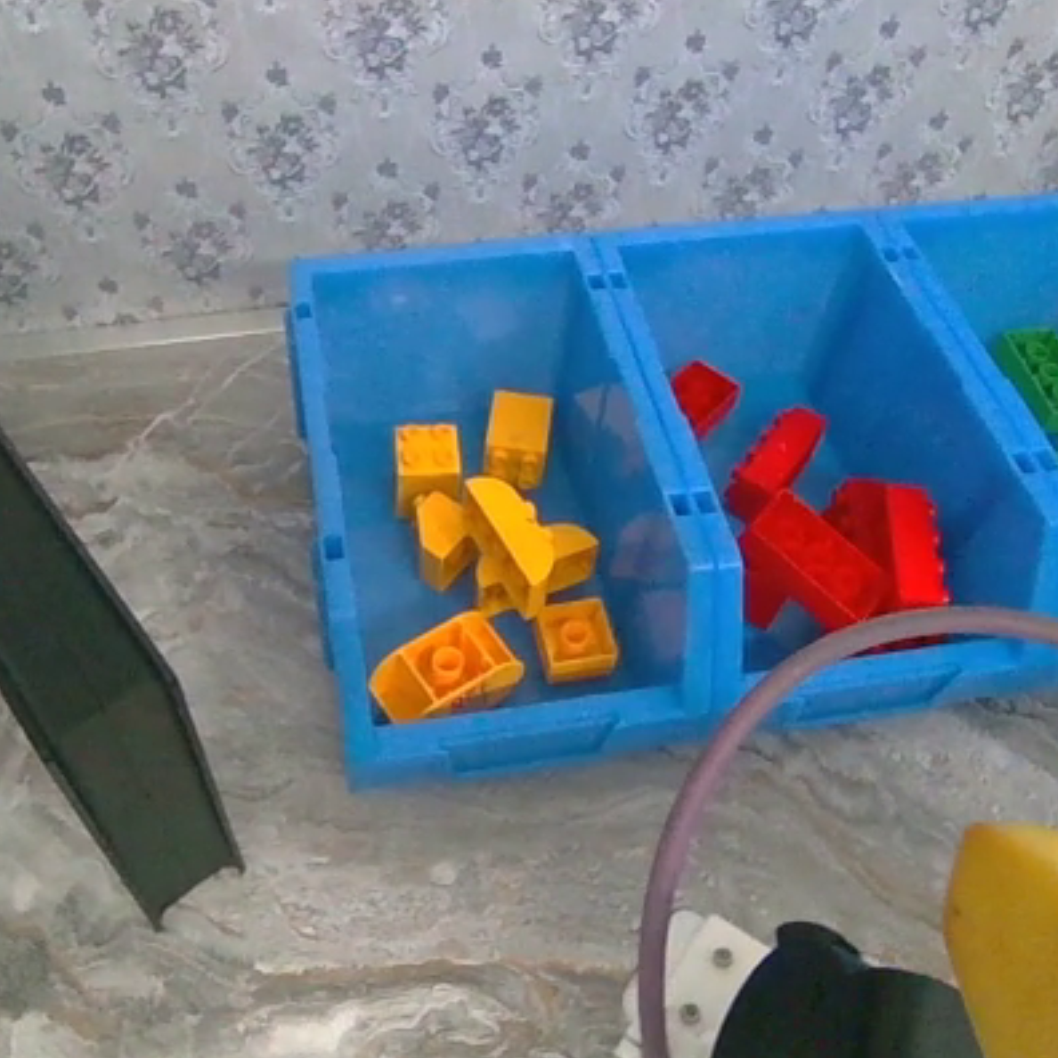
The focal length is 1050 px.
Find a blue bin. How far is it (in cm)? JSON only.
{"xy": [399, 335], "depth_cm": 54.5}
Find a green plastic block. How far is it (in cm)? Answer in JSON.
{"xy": [1035, 359], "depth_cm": 60.0}
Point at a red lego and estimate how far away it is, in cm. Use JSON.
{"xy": [778, 455], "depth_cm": 54.6}
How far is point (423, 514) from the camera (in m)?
0.518
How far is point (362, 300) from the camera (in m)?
0.524
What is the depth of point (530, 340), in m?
0.561
